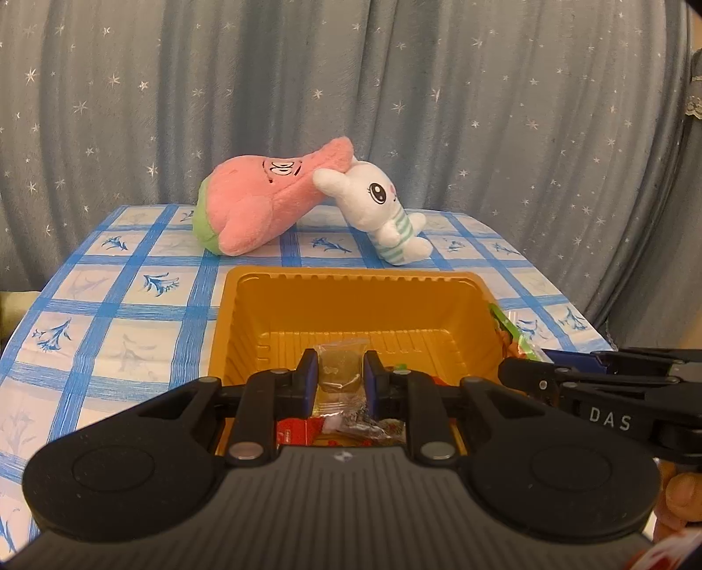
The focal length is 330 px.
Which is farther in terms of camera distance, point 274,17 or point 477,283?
point 274,17

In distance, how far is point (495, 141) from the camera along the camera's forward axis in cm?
69.4

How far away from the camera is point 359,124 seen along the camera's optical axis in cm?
59.3

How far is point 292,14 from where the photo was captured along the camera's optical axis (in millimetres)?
487

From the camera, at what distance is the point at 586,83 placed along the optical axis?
2.081 feet

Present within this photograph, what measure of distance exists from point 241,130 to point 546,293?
0.66 meters

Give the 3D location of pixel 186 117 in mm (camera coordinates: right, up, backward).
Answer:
(-302, 310, -529)

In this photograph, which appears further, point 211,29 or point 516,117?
point 516,117

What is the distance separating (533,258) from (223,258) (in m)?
1.01

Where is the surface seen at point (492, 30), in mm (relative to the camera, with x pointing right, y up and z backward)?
(344, 569, -531)

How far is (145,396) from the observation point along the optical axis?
0.24 meters

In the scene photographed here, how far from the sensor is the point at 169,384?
0.854 feet

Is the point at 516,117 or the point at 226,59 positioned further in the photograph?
the point at 516,117

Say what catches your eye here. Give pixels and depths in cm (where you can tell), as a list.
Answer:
- clear-wrapped snack [340, 366]
- orange tray [351, 303]: 33.3 cm

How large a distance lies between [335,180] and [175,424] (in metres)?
0.37

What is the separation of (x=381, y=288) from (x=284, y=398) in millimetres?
245

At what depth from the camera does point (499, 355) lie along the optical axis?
286 mm

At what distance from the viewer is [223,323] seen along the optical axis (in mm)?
248
